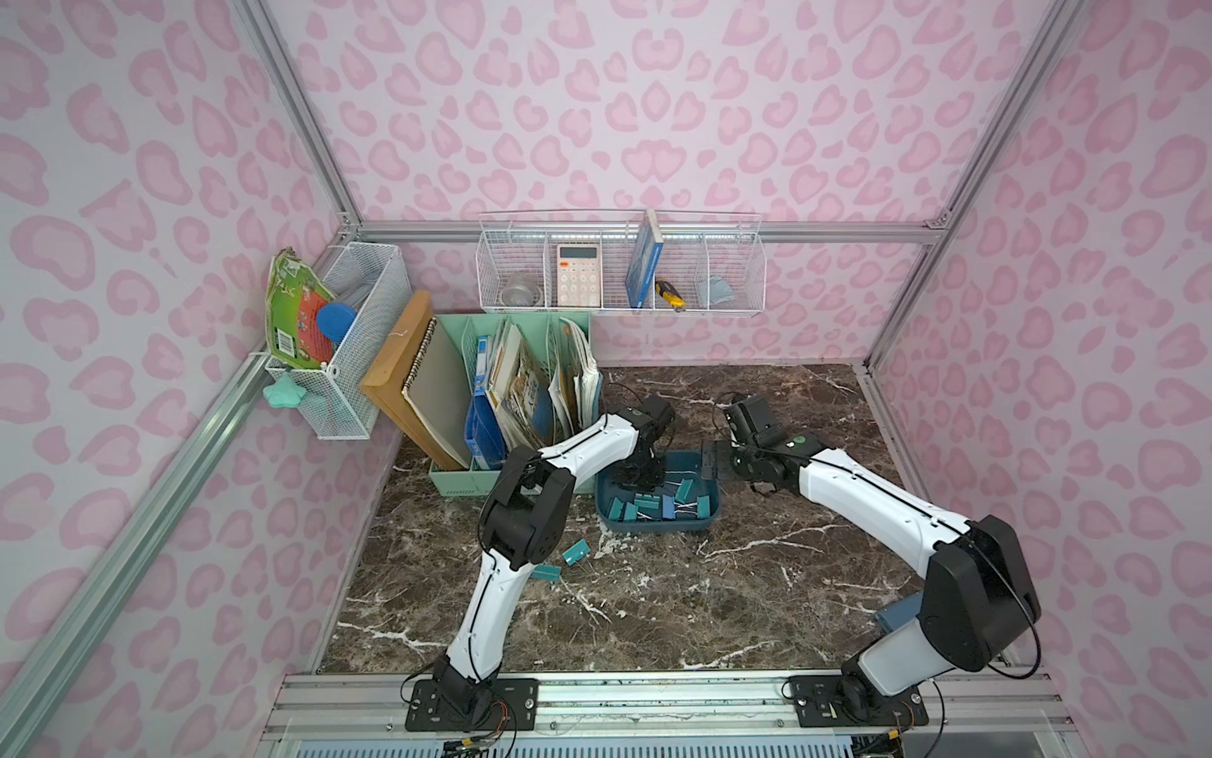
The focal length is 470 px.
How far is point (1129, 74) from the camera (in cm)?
63.9
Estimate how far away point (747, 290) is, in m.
1.031
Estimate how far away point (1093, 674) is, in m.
0.700
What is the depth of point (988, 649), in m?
0.437
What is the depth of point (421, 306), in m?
0.862
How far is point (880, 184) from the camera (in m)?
0.921
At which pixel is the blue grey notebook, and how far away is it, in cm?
(909, 609), 82.8 cm
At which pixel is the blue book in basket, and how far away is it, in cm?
(648, 246), 86.9 cm
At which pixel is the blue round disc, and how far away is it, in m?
(334, 320), 0.771 m
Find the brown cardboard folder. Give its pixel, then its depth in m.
(384, 384), 0.750 m
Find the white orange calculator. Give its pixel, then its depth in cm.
(579, 265), 95.5 cm
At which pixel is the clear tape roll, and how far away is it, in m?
(514, 293), 0.978 m
